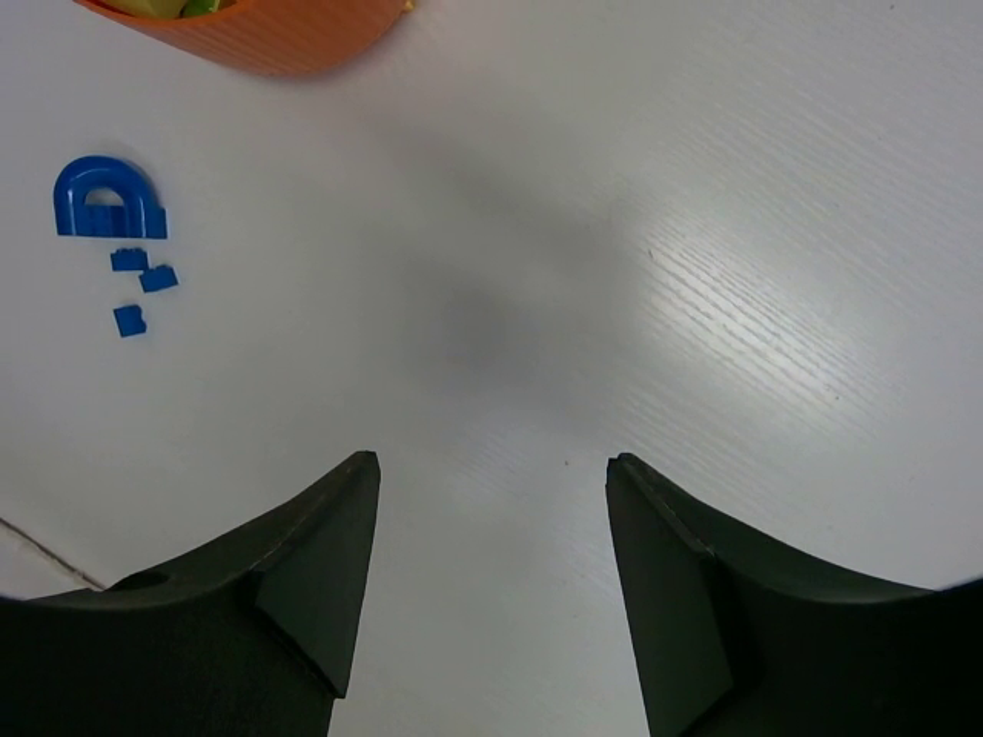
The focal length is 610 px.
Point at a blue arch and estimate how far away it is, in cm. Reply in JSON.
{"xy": [139, 218], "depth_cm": 30.1}
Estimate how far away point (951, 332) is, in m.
0.26
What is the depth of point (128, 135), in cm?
30.1
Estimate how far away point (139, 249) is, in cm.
31.1
